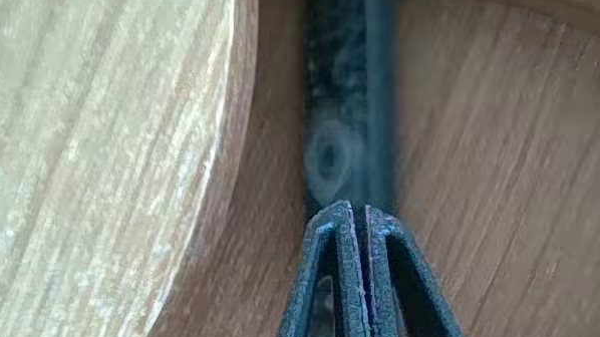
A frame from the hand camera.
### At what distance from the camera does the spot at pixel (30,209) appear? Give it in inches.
Around 8.0 in.

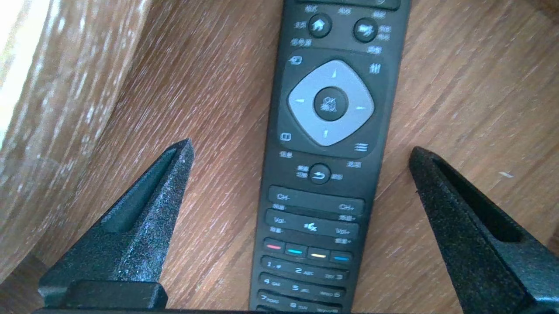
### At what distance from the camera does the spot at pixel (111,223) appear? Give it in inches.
Around 3.1 in.

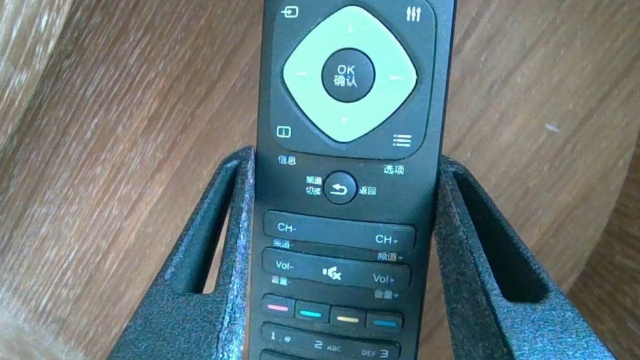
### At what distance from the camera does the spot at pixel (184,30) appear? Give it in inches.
Around 6.7 in.

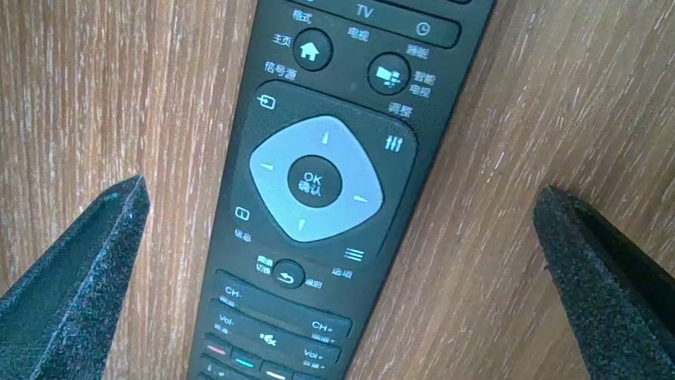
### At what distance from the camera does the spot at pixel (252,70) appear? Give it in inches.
Around 4.7 in.

